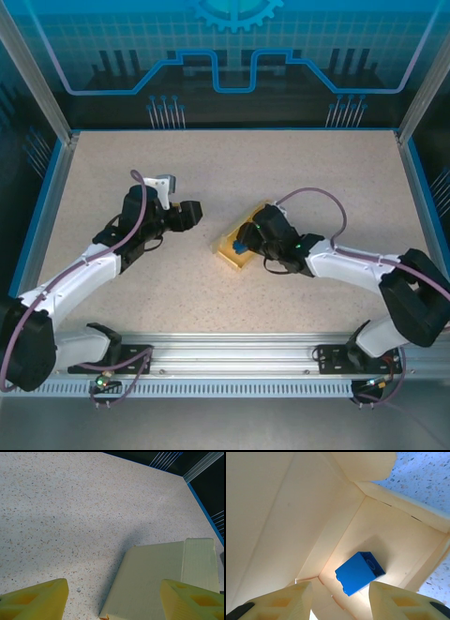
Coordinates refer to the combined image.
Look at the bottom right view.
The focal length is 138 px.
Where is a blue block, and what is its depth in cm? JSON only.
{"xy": [359, 573], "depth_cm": 14.0}
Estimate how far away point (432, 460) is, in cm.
14.0
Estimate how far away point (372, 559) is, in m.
0.159
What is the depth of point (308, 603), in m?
0.087
